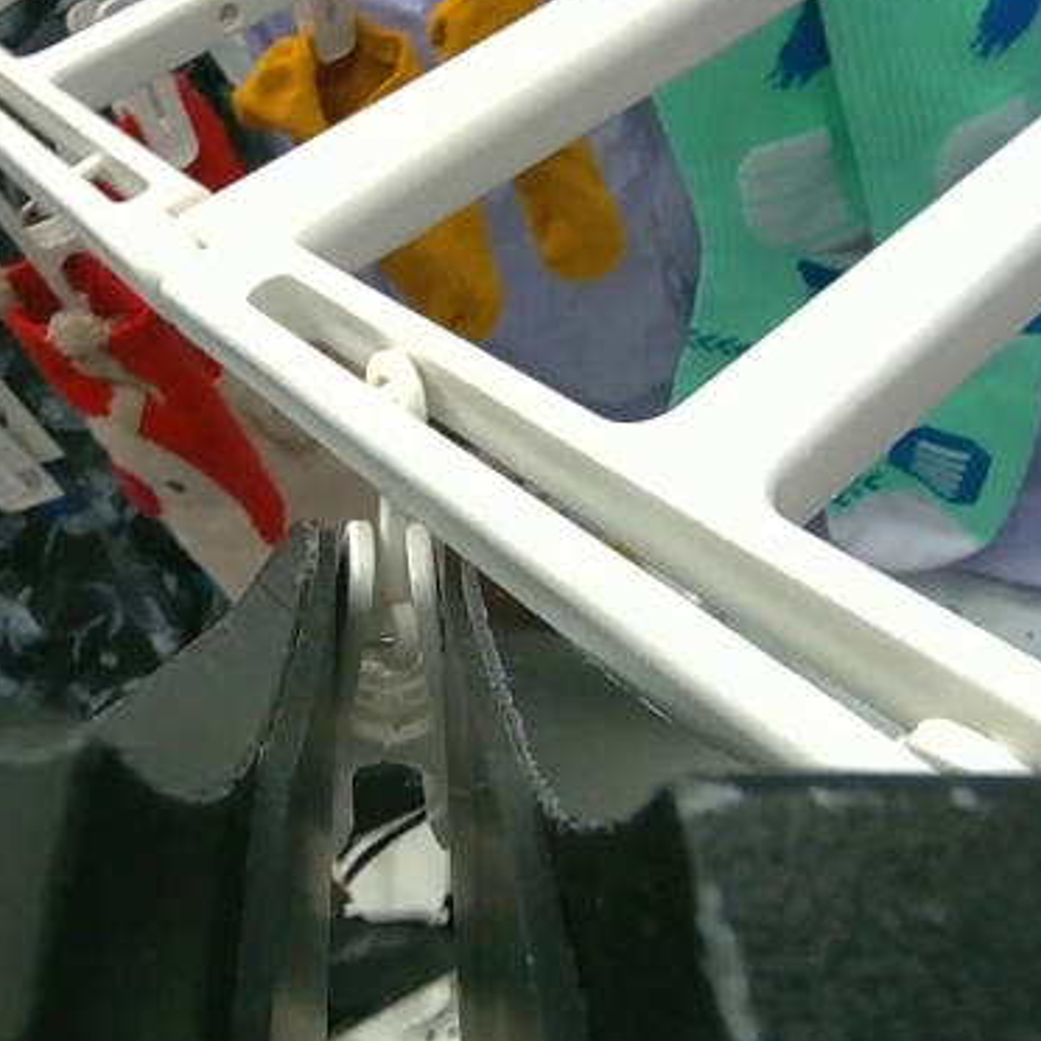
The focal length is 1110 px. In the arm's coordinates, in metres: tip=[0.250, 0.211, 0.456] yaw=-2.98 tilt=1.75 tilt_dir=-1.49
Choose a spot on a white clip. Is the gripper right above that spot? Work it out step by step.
White clip: pixel (409, 636)
Going straight down, the gripper lands at: (392, 555)
Gap right in the image ≈ 0.006 m
Gap up in the image ≈ -0.021 m
Image right, in the arm's axes = (cos(yaw), sin(yaw)) = (cos(-2.98), sin(-2.98)) = (-0.987, -0.161)
Image up, in the arm's axes = (-sin(yaw), cos(yaw)) = (0.161, -0.987)
Move = gap right × image right + gap up × image up = 0.006 × (-0.987, -0.161) + (-0.021) × (0.161, -0.987) = (-0.009, 0.020) m
Goal = tip + move = (0.250, 0.211) + (-0.009, 0.020) = (0.241, 0.231) m
Distance to move = √((-0.009)² + 0.020²) = 0.022 m
Lined up (within 0.02 m)? 0.022 ≥ 0.02, so no
